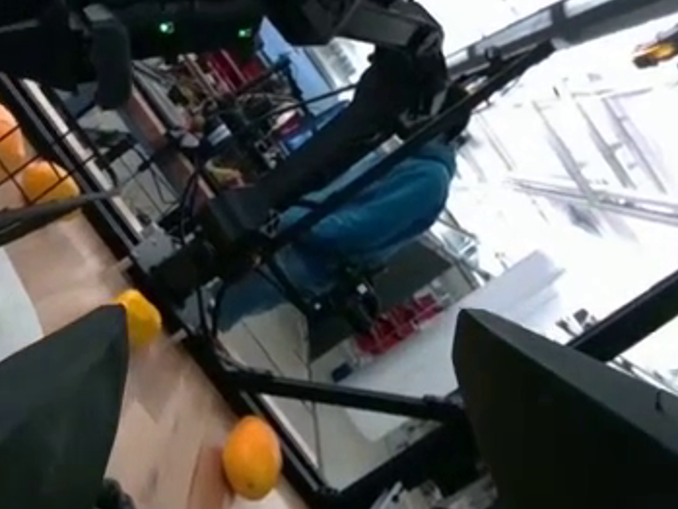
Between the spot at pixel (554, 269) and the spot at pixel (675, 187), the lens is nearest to the spot at pixel (675, 187).
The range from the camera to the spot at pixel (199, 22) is 0.41 m.
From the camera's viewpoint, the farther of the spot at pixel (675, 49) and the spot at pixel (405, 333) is the spot at pixel (405, 333).
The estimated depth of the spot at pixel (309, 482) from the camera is 0.82 m.
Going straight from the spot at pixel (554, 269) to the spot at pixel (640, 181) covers 0.84 m.
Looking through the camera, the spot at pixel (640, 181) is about 4.22 m away.
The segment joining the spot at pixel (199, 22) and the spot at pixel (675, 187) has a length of 4.19 m.
